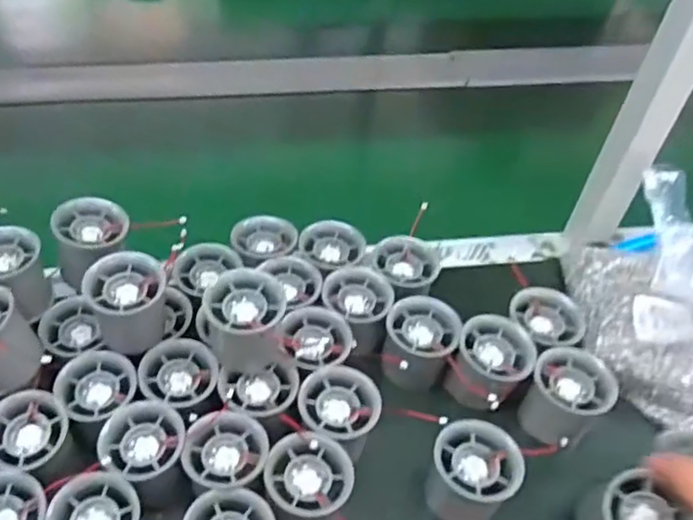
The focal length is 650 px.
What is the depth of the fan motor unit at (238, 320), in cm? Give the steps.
Opposite edges: (243, 267), (243, 373)
Real size ≈ 7.6 cm
Apparent size = 373 - 267 = 106 px
Depth = focal length × real size / apparent size = 650 × 7.6 / 106 = 46.6 cm
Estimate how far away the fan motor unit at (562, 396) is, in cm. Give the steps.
Opposite edges: (583, 350), (545, 445)
Real size ≈ 7.8 cm
Apparent size = √((583 - 545)² + (445 - 350)²) = 102 px
Depth = focal length × real size / apparent size = 650 × 7.8 / 102 = 49.7 cm
